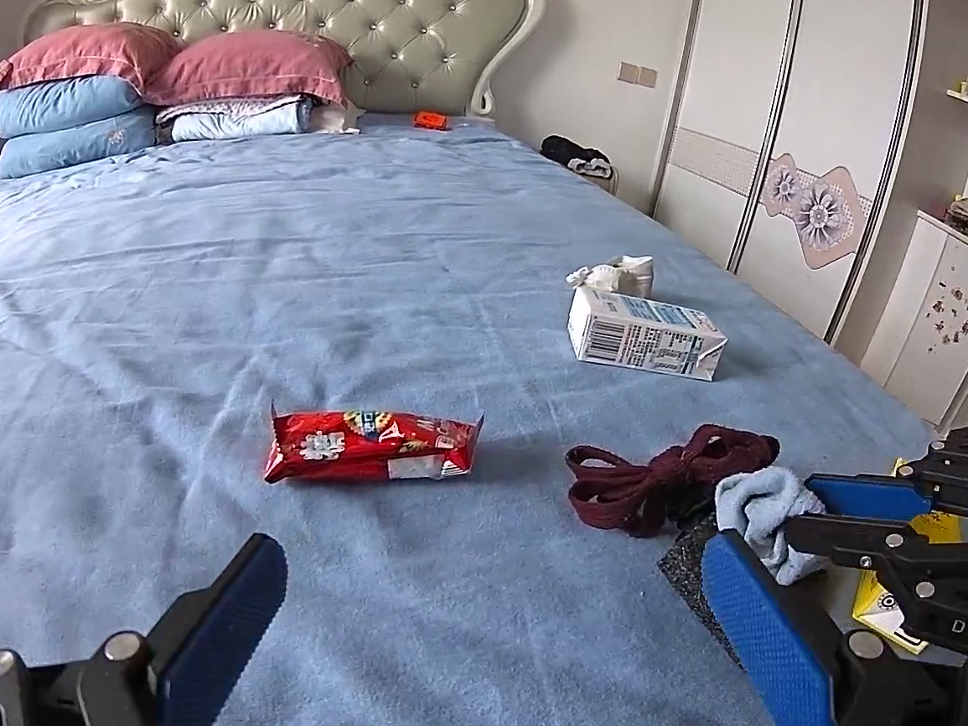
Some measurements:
(1) Measure the red snack wrapper at (x=371, y=447) for me, longest side. In inches, please.
Solution: Around 3.7 inches
(2) I'm about to grab the red snack wrapper at (x=371, y=447). How wide is it? In inches, please.
Solution: Around 1.3 inches
(3) quick check: the red snack wrapper at (x=371, y=447) or the wardrobe at (x=786, y=127) closer to cam?
Solution: The red snack wrapper
(4) Estimate the distance from the camera to the blue bed sheet at (x=157, y=336). In inches, please.
Solution: Around 12.7 inches
